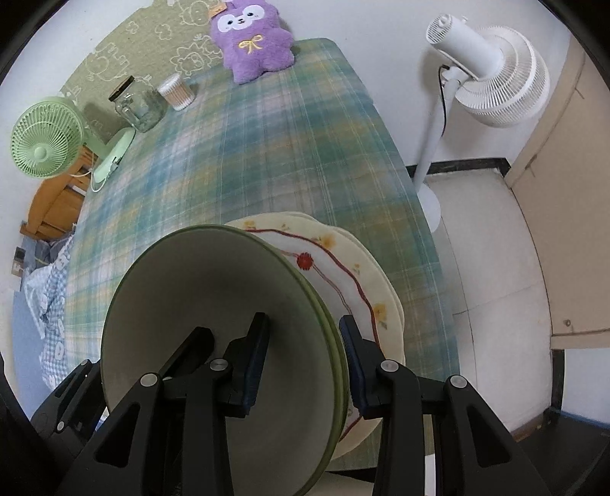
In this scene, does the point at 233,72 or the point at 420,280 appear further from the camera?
the point at 233,72

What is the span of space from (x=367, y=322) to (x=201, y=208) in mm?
232

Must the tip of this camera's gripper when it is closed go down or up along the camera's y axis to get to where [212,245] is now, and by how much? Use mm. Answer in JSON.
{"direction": "up", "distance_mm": 43}

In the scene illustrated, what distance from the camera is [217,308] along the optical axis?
0.124 m

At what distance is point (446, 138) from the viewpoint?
722 mm

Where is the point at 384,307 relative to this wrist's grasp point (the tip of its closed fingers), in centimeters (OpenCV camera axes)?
(5.2, -0.7, 1.6)

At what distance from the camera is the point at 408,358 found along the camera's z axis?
16.8cm

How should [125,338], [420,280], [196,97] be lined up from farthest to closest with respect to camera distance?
1. [196,97]
2. [420,280]
3. [125,338]

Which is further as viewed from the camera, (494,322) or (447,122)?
(494,322)

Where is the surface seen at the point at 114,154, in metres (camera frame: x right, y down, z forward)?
(-0.461, -0.261, 0.387)

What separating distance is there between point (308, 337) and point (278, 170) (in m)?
0.216

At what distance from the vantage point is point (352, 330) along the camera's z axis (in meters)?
0.099

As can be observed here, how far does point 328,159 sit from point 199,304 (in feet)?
0.649

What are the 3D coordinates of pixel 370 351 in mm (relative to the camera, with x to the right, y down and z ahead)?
(26, 36, 86)

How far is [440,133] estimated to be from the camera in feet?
1.590

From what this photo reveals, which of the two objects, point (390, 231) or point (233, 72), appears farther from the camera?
point (233, 72)

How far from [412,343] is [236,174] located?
26.1cm

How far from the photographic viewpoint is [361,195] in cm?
21.7

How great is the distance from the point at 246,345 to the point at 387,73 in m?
0.710

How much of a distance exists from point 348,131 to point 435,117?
16.01 inches

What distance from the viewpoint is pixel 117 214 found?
328 mm

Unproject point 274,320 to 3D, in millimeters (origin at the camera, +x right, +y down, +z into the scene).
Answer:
(-14, 28, 108)

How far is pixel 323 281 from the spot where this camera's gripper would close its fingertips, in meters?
0.037

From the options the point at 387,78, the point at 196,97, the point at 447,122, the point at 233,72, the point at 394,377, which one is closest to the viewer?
the point at 394,377

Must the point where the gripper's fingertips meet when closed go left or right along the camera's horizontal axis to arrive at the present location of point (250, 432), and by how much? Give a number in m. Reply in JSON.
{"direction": "left", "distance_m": 0.030}

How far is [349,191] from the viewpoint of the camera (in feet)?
0.726

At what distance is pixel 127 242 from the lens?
0.965ft
